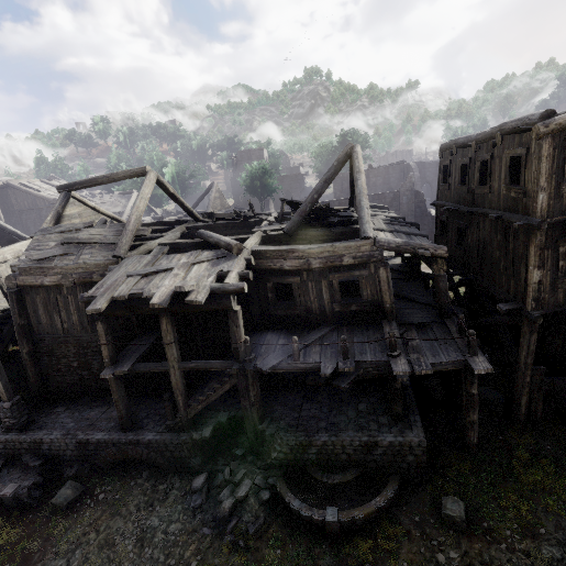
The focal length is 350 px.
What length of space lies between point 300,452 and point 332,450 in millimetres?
1025

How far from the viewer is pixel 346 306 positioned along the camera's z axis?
41.2 ft

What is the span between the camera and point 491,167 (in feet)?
41.4

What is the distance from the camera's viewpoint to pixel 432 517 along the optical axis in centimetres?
974

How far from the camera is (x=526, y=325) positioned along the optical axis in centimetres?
1093

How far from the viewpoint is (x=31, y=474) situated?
1285cm

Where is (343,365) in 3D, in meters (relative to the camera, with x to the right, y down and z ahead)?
(1.85, 2.50, 10.57)

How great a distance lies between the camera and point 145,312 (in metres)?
11.3

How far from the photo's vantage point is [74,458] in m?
13.1

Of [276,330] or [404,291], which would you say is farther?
[404,291]

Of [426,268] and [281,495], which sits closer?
[281,495]

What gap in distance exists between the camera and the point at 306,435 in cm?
1111

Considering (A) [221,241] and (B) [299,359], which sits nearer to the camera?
(B) [299,359]

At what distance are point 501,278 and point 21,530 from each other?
18.1 metres

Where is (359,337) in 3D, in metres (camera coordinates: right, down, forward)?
(2.65, 1.89, 11.93)

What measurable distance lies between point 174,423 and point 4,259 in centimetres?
1750

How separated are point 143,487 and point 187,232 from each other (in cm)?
1221

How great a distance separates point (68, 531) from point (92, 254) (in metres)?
9.32

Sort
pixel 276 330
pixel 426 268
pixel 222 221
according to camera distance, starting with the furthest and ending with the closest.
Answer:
pixel 426 268, pixel 222 221, pixel 276 330

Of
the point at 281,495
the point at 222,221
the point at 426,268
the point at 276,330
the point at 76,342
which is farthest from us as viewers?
the point at 426,268

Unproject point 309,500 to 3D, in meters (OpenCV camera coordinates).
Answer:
(0.81, 6.52, 10.43)

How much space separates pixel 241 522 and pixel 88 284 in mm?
10076

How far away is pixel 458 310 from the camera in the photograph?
13101 mm
